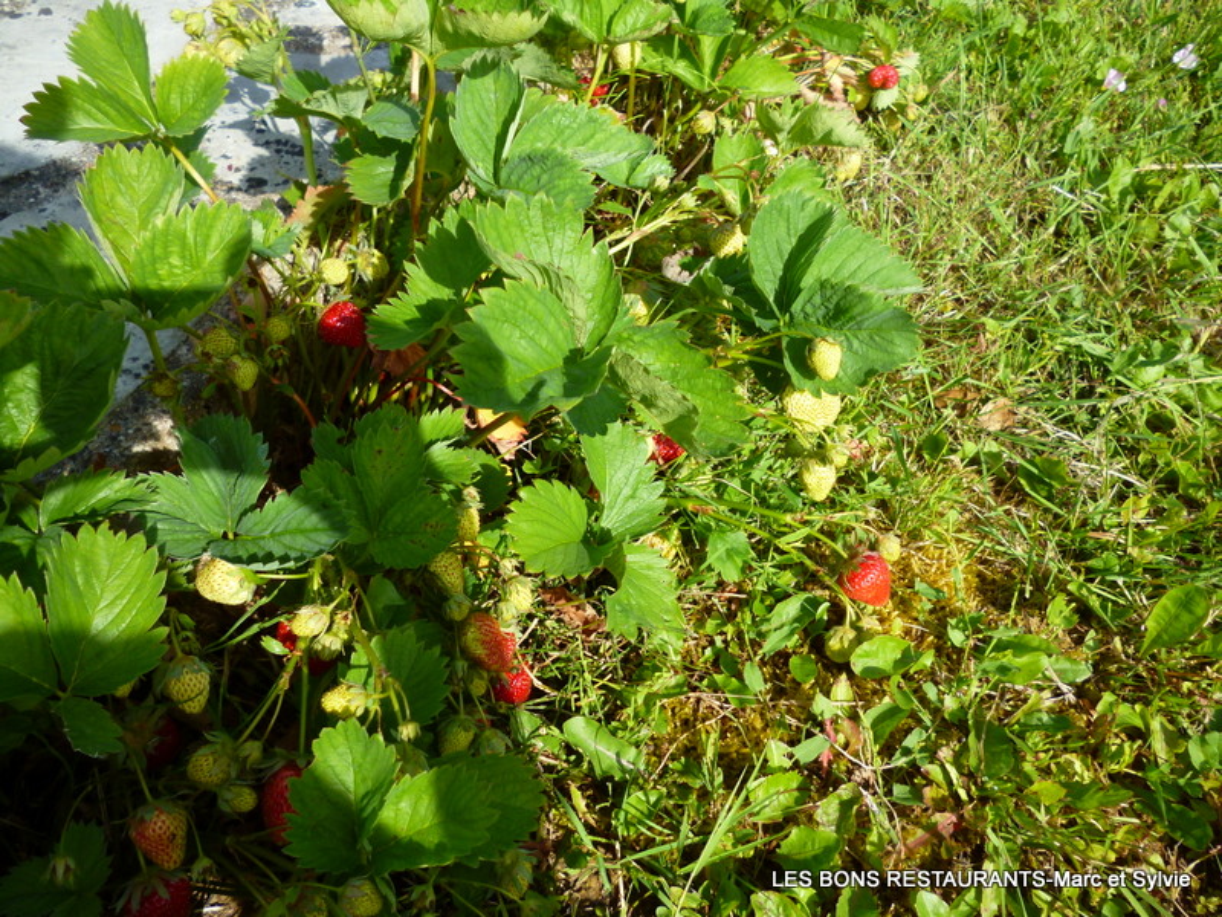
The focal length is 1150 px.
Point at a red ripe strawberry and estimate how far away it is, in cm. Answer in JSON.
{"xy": [278, 801], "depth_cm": 46.9}
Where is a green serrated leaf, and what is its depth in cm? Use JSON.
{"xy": [104, 609], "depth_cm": 43.6}
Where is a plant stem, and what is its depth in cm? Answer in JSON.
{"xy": [423, 147], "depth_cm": 56.6}
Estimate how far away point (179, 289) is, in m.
0.495
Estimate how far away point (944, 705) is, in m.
0.624
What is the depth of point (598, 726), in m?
0.585
